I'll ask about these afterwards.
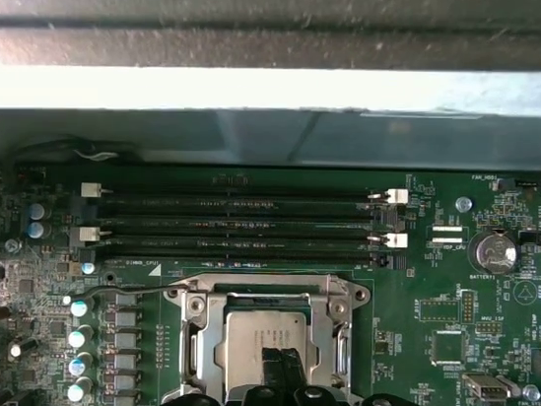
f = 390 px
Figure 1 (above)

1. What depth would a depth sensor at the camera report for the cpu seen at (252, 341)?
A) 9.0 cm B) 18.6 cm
B
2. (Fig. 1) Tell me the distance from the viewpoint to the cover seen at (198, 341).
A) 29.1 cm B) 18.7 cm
B
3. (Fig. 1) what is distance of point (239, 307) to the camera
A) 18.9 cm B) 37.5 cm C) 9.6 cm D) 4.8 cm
A
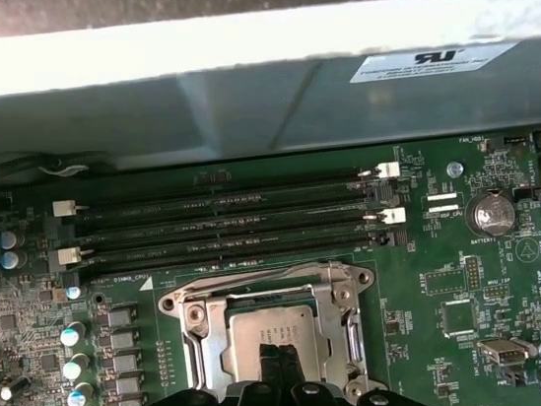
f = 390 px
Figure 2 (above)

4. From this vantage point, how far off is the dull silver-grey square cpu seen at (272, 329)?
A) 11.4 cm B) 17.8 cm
B
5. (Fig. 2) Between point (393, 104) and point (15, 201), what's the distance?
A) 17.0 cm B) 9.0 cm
A
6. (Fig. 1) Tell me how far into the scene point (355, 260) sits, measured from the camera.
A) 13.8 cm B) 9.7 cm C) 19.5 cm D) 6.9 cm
C
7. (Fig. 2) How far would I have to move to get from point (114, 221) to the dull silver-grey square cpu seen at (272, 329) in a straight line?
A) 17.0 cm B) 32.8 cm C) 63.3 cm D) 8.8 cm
D
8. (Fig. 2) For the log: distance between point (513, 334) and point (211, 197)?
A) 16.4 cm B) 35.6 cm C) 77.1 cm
A
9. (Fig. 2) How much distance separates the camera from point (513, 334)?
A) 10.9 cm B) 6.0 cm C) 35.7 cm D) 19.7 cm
D
